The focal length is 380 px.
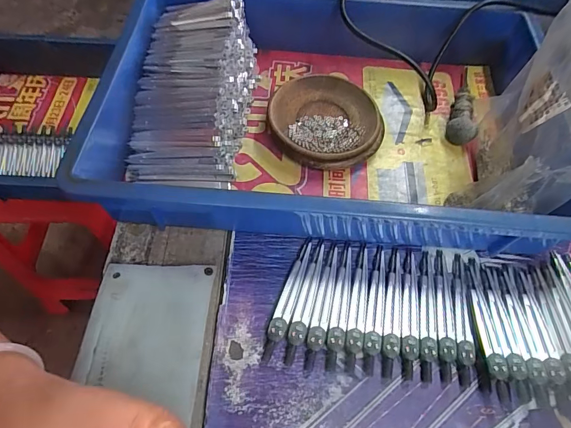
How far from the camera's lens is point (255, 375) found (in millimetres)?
298

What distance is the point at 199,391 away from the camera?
0.960 feet

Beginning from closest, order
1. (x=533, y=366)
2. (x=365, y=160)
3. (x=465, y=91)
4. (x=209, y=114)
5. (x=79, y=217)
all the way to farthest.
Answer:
(x=533, y=366) → (x=209, y=114) → (x=365, y=160) → (x=465, y=91) → (x=79, y=217)

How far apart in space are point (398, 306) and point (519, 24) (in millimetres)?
342

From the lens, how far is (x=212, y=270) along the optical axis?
33.3cm

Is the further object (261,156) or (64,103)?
(64,103)

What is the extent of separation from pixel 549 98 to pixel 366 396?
0.28 metres

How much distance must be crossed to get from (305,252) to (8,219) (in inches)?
21.02

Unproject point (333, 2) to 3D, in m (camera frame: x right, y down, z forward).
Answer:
(0.053, -0.234, 0.420)

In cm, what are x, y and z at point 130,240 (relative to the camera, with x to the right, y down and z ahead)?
(-14.3, 2.5, 35.1)

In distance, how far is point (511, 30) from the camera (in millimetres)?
422

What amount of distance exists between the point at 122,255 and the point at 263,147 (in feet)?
0.57

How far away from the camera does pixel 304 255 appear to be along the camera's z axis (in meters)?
0.35

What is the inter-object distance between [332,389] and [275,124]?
0.24 meters

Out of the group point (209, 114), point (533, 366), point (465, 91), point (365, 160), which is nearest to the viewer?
point (533, 366)

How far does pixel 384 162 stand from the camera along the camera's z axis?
0.40m

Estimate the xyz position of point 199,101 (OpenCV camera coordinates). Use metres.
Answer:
(-0.079, -0.105, 0.353)

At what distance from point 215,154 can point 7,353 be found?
212 mm

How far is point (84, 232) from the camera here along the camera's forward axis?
99.9 centimetres

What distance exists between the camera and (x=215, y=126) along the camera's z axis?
13.72 inches

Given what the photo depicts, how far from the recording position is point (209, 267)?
13.12 inches

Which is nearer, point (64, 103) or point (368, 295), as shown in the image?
point (368, 295)
